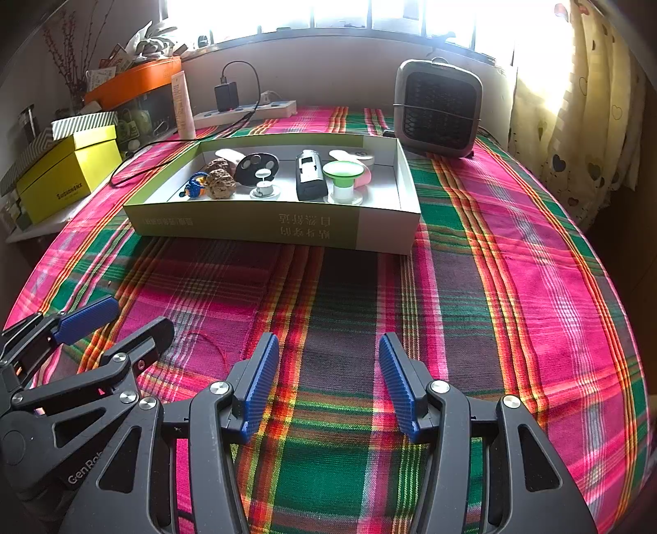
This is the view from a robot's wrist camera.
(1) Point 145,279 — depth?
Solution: About 15.8 centimetres
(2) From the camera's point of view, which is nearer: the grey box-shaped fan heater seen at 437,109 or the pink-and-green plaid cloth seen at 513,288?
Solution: The pink-and-green plaid cloth
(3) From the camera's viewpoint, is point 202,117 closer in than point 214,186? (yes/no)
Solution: No
